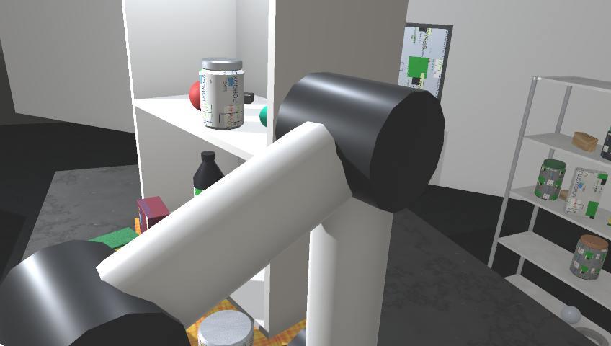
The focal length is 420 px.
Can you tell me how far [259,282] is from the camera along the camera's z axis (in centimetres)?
78.3

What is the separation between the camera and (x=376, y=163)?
287mm

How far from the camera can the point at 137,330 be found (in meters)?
0.243

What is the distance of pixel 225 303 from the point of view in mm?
745

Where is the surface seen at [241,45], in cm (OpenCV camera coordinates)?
(-15.5, -30.7, 100.4)

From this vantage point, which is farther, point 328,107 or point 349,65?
point 349,65

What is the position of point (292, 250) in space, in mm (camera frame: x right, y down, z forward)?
(-19, 119, 641)

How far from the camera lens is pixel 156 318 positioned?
250 millimetres

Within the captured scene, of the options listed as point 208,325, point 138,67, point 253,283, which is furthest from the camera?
point 138,67

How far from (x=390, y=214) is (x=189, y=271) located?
0.171 m

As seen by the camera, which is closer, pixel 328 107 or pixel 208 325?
pixel 328 107

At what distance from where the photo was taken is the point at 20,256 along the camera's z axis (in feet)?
7.286

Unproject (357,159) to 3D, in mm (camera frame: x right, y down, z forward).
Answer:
(36, -9, 289)

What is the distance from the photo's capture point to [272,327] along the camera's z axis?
665 millimetres

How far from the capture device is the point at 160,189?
99.7 centimetres

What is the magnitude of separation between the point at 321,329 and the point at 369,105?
0.714 ft

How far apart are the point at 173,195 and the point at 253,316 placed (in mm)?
447

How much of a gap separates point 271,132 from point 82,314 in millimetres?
350

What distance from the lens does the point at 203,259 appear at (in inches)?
10.63

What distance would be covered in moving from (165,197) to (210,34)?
401 millimetres

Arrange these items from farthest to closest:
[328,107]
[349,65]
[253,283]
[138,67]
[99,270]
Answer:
[138,67] > [253,283] > [349,65] > [328,107] > [99,270]

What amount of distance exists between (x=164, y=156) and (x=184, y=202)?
0.137 meters
